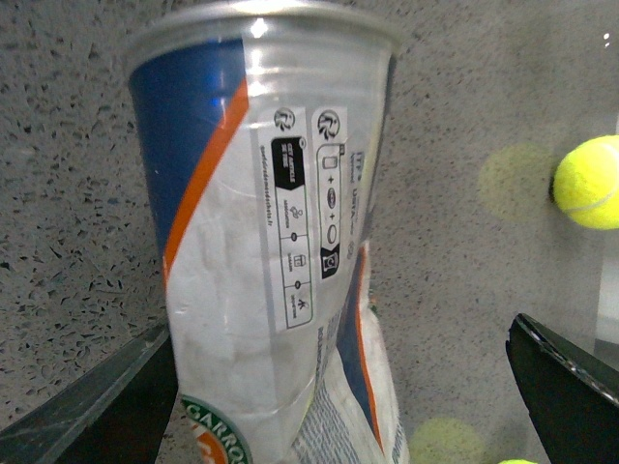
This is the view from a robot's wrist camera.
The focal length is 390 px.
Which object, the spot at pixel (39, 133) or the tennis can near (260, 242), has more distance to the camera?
The spot at pixel (39, 133)
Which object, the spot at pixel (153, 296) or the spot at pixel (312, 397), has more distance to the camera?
The spot at pixel (153, 296)
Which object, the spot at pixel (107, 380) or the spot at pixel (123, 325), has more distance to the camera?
The spot at pixel (123, 325)
